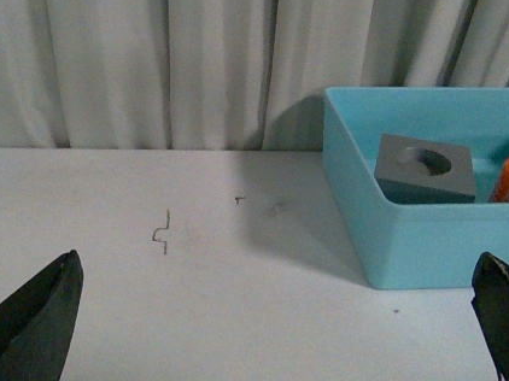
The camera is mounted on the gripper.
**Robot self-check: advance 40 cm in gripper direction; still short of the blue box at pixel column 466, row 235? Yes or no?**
No

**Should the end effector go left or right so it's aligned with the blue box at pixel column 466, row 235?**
Right

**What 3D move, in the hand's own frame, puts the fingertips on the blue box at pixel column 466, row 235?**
Right 19.1 cm, down 18.4 cm, forward 23.1 cm

